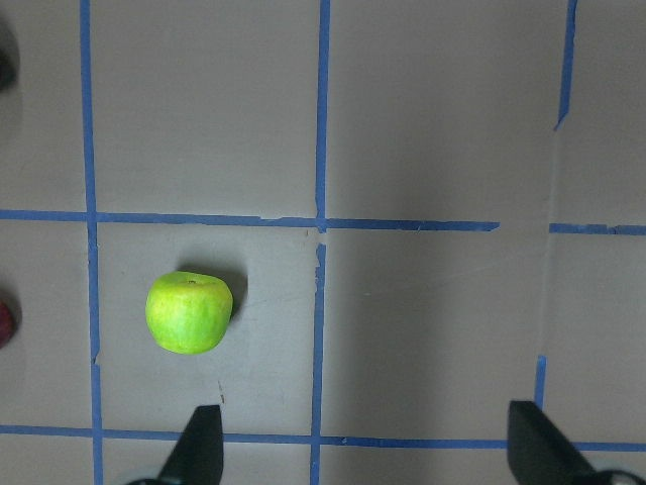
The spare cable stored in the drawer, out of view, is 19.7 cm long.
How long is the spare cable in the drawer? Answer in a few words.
19.7 cm long

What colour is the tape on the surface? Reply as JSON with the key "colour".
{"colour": "blue"}

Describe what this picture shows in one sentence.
A green apple sits on a grey surface marked into a grid with strips of tape, with dark gripper fingers at the bottom edge and parts of other objects at the left edge.

Depth estimate for the green apple at <189, 312>, please. In cm, please. Leave out the unit.
42.3

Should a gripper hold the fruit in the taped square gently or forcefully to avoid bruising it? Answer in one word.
Gently

